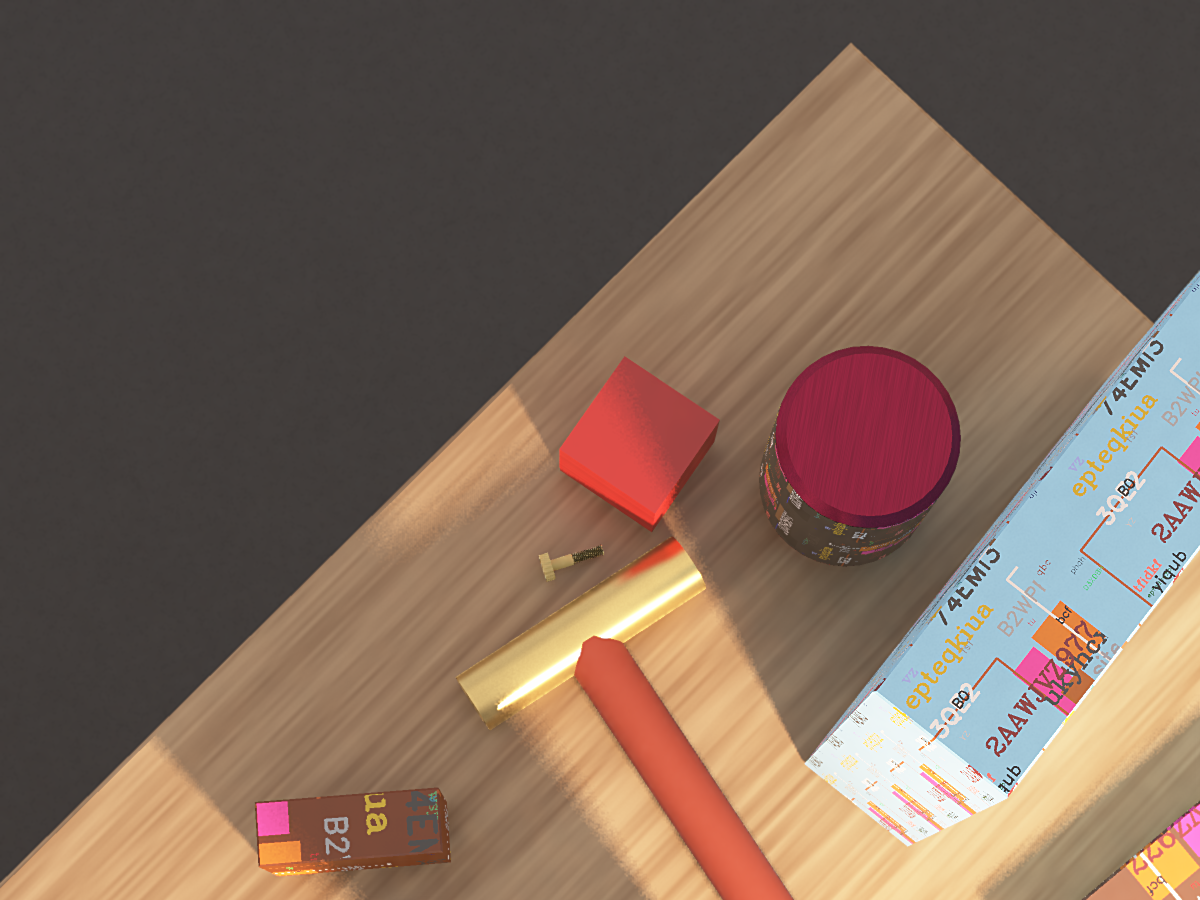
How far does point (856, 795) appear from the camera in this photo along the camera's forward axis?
3.960ft

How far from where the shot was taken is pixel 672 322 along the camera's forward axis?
4.181 ft

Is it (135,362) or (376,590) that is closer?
(376,590)

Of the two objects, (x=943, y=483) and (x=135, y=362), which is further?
(x=135, y=362)

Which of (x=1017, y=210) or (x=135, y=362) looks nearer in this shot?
(x=1017, y=210)

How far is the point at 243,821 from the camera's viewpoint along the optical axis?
1.231m

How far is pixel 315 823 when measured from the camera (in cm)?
114.9

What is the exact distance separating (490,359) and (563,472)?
96.6 cm

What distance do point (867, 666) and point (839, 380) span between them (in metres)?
0.151

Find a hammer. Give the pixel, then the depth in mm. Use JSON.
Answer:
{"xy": [631, 707], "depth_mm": 1216}

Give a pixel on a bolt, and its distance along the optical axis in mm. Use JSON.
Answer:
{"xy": [566, 561], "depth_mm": 1245}

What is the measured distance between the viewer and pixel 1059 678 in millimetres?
958

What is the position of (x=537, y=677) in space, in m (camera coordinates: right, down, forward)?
(-0.026, 0.096, 1.219)

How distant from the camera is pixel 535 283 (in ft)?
7.323

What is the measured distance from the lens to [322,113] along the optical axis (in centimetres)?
225.6

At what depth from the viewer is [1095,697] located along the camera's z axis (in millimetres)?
1245

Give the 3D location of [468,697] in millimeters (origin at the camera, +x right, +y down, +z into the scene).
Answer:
(-56, 105, 1228)

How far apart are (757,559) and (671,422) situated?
0.262ft

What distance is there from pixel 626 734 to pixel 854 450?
6.42 inches
